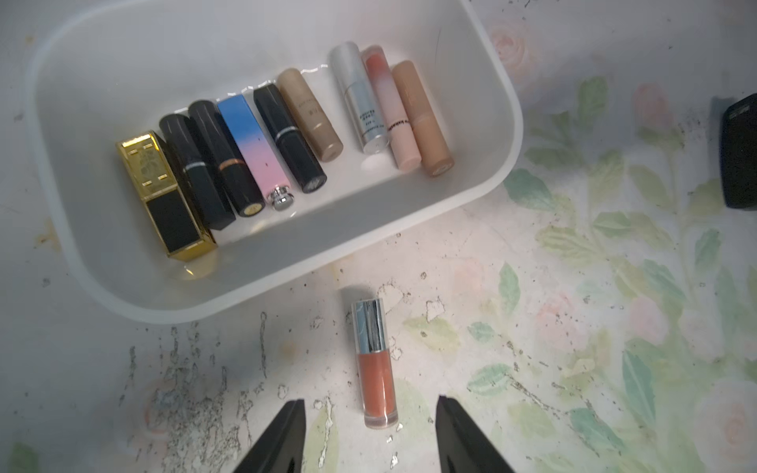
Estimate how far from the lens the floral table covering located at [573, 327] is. About 21.1 cm.
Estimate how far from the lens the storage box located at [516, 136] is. About 15.7 cm.
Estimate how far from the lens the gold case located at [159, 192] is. About 16.5 cm.
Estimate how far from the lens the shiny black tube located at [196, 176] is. About 17.2 cm.
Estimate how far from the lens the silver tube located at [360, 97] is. About 19.9 cm.
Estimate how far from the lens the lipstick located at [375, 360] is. About 17.1 cm.
